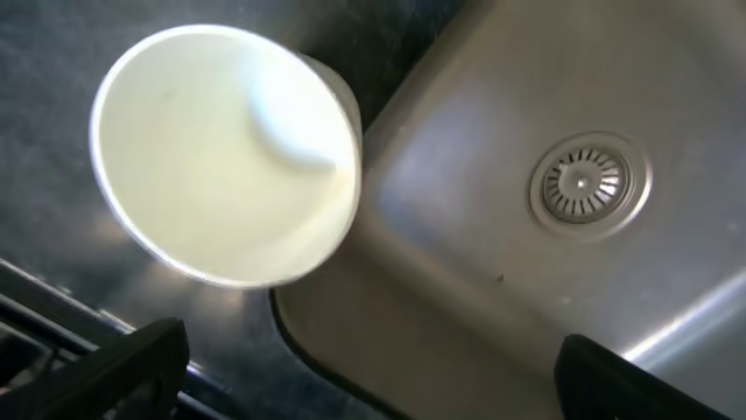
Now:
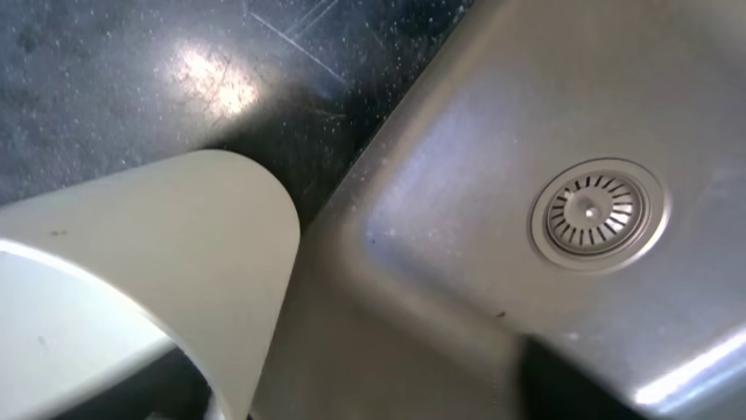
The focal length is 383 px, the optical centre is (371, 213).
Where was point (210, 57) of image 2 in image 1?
out of view
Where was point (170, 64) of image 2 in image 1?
out of view
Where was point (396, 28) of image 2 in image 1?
out of view
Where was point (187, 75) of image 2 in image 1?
out of view
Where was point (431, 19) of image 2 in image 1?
out of view
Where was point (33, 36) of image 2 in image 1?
out of view
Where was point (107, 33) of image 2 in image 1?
out of view
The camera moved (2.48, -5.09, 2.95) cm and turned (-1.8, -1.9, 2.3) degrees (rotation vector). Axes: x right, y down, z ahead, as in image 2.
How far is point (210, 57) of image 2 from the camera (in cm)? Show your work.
Same point in image 1: out of view, so can't triangulate
Estimated depth: about 12.5 cm
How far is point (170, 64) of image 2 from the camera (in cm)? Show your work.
Same point in image 1: out of view, so can't triangulate
Estimated depth: about 12.7 cm
